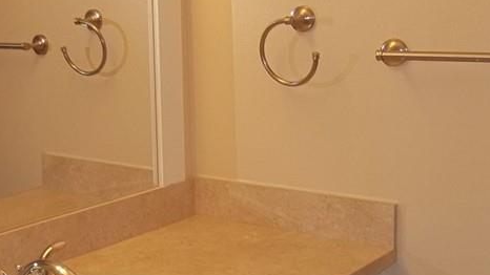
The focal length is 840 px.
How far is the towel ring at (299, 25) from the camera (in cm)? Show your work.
Edge pixels: (295, 7), (295, 88)
Physical size: about 18.2 cm
Size in pixels = 88 - 7 = 81 px
Depth = focal length * physical size / size in pixels = 840 * 18.2 / 81 = 188.7 cm
